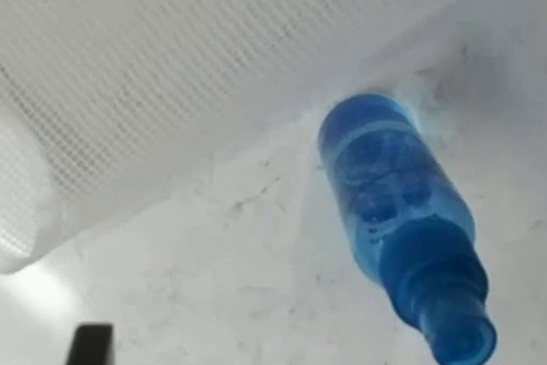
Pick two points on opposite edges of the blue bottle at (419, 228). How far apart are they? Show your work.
Real span ≈ 3.1 cm
Endpoints: (359, 267), (463, 201)
Apparent span = √((463 − 359)² + (267 − 201)²) = 123 px
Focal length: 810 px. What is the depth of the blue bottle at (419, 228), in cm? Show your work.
Depth = focal length × real span ÷ apparent span = 810 × 3.1 ÷ 123 = 20.4 cm
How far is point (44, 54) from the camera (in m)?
0.269
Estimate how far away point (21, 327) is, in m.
0.321
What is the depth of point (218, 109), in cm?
27.6
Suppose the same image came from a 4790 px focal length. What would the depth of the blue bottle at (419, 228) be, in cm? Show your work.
Depth = focal length × real span ÷ apparent span = 4790 × 3.1 ÷ 123 = 120.7 cm
